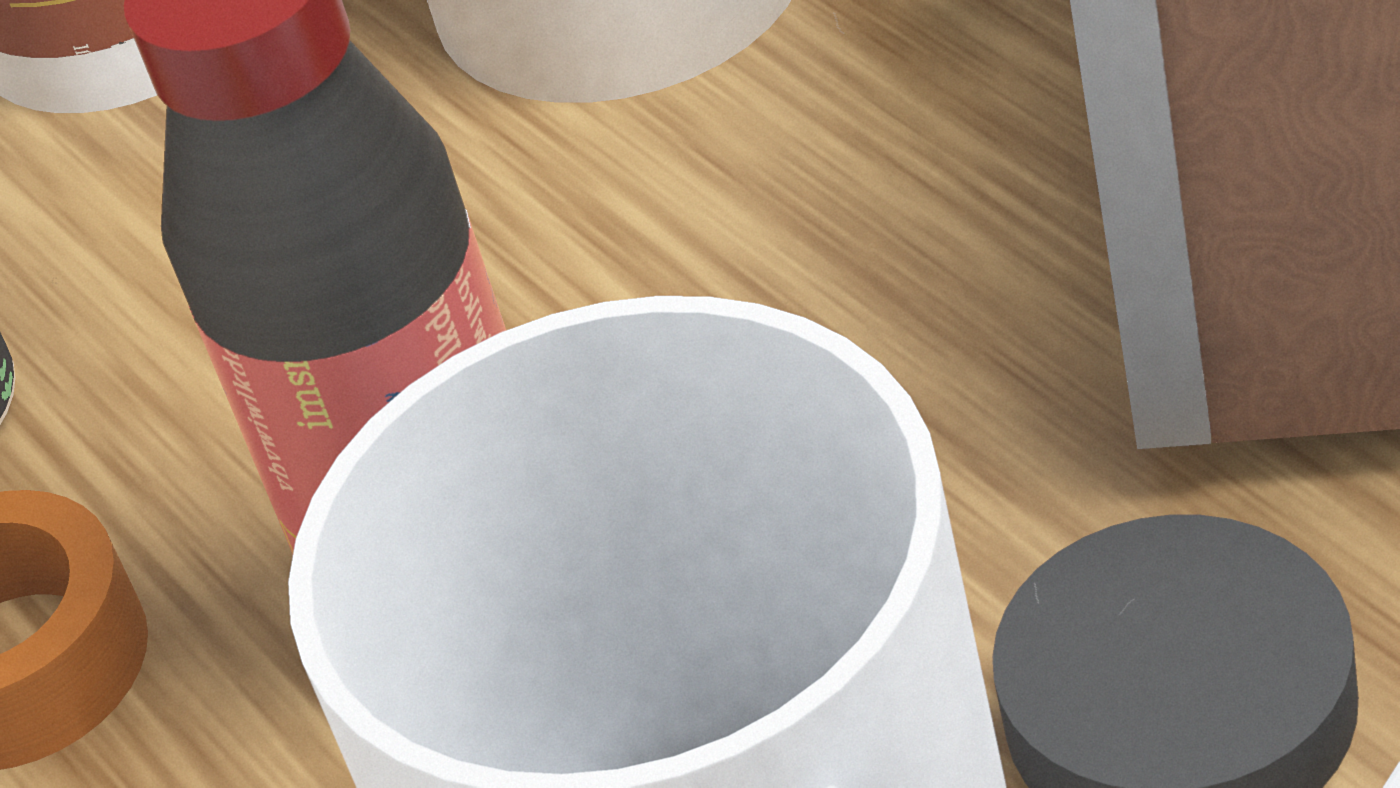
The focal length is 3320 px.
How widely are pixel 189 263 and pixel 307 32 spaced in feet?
0.146

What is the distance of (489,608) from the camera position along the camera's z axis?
48.8cm

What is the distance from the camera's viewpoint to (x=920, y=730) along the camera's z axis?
426 millimetres

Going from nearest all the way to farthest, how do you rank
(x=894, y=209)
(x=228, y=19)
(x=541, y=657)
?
(x=228, y=19), (x=541, y=657), (x=894, y=209)

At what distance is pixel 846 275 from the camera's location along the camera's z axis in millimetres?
606

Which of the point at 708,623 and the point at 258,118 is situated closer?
the point at 258,118

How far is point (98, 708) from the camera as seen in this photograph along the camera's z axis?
1.845 ft

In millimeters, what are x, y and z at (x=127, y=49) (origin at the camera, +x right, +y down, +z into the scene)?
(-117, -70, 676)

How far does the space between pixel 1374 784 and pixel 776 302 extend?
0.506 feet

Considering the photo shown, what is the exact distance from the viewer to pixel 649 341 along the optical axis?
0.465 metres

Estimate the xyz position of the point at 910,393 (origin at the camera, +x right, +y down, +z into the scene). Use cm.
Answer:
(3.7, 0.0, 58.1)

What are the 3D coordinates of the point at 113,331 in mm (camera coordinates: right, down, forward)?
(-112, -12, 635)

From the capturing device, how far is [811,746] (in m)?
0.409

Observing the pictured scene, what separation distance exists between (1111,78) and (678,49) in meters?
0.176

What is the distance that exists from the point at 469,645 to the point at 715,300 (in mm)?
67

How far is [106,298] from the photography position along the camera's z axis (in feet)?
2.108

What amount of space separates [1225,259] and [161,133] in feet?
0.829

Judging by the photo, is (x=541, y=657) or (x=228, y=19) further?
(x=541, y=657)

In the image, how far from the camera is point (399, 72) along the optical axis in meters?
0.675

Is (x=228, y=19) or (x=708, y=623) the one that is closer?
(x=228, y=19)

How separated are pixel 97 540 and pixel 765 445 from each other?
5.78 inches

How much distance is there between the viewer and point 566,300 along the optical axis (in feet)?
2.021

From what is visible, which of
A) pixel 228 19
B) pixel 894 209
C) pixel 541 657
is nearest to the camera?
pixel 228 19
